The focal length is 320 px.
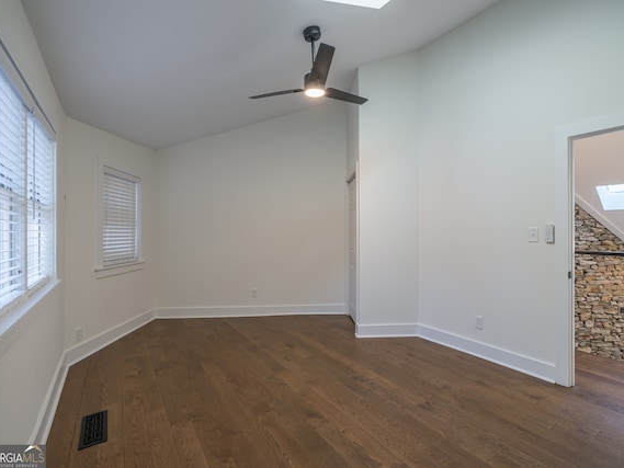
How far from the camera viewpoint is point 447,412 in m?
2.14

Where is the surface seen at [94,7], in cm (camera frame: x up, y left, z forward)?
(135, 129, 199)

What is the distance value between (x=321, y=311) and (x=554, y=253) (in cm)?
318

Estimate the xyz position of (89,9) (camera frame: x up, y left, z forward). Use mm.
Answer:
(1343, 1325, 1994)

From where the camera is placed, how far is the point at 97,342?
11.6 ft

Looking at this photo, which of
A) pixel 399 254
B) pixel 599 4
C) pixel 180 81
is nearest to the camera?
pixel 599 4

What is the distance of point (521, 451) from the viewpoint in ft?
5.69

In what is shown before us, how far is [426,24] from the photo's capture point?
3113mm

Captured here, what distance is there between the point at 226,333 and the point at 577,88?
13.9 ft

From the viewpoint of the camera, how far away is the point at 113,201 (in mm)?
3989

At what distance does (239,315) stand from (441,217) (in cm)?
318

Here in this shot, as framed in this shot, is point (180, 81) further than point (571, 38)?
Yes

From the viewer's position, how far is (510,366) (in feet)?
9.20

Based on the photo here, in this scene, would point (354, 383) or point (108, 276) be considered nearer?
point (354, 383)

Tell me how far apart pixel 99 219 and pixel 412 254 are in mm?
3528

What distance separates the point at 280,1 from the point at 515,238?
107 inches

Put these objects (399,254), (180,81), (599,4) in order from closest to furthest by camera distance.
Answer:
(599,4) → (180,81) → (399,254)

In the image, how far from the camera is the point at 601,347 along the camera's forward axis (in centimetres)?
408

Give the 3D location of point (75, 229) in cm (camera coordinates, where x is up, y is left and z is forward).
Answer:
(4, 234, 331)

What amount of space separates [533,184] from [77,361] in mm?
4507

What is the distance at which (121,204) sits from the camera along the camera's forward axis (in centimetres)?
415

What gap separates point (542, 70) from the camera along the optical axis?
2593mm
